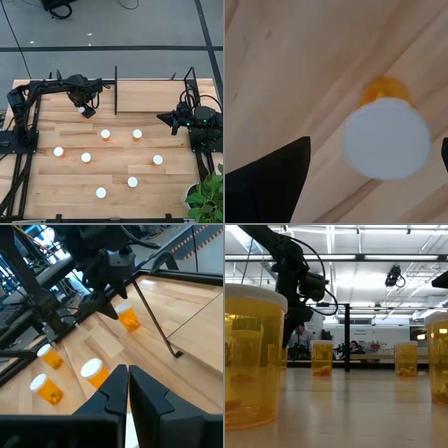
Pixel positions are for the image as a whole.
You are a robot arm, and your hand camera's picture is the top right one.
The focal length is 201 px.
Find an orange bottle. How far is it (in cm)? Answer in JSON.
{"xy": [387, 134], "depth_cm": 9.9}
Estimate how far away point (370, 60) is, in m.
0.148
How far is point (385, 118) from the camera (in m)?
0.095
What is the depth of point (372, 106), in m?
0.093
